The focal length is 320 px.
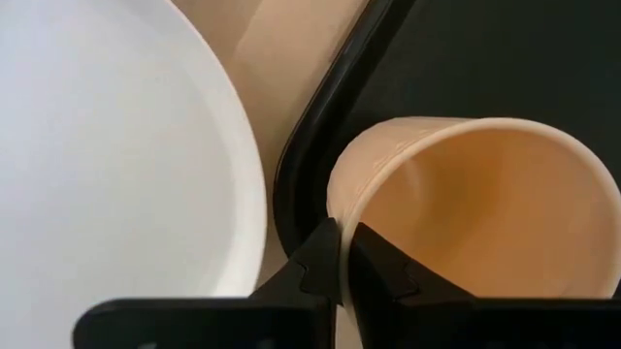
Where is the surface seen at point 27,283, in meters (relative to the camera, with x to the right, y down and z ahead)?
(-0.163, 0.061, 0.178)

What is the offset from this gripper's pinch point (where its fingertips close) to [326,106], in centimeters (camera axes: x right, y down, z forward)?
(-0.4, -5.4, 4.4)

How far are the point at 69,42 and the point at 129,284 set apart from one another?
0.440ft

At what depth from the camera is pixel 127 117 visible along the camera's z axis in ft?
0.54

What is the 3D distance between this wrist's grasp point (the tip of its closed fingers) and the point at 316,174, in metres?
0.07

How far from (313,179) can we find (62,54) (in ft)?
0.47

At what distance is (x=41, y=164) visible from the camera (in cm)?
16.5

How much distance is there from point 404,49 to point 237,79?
0.298 feet

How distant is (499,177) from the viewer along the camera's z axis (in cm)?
13.1

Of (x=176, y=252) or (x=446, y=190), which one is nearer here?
(x=446, y=190)

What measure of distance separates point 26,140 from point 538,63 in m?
0.28

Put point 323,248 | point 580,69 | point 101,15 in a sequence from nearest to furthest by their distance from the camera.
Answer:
point 323,248 < point 101,15 < point 580,69

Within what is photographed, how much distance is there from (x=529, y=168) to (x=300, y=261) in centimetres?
9.7

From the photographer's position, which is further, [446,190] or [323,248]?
[446,190]

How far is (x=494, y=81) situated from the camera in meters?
0.18

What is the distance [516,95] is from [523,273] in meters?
0.11

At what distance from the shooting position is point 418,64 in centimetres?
17.1

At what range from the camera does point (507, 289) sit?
123 millimetres

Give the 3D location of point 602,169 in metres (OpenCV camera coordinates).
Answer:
(0.089, -0.003, 0.096)

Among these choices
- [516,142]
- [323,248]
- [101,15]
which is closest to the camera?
[323,248]

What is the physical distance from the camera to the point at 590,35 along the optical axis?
0.579 ft

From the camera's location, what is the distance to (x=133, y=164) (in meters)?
0.17

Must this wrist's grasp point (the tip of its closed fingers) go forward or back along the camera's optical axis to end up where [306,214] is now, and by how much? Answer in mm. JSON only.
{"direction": "forward", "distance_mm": 64}

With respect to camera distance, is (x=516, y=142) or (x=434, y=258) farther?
(x=434, y=258)

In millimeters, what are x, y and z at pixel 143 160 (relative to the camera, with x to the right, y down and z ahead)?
(-92, -9, 169)

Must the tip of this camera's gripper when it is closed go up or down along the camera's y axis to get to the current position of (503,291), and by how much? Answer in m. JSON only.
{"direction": "down", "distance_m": 0.026}

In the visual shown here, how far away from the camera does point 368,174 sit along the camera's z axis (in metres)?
0.10
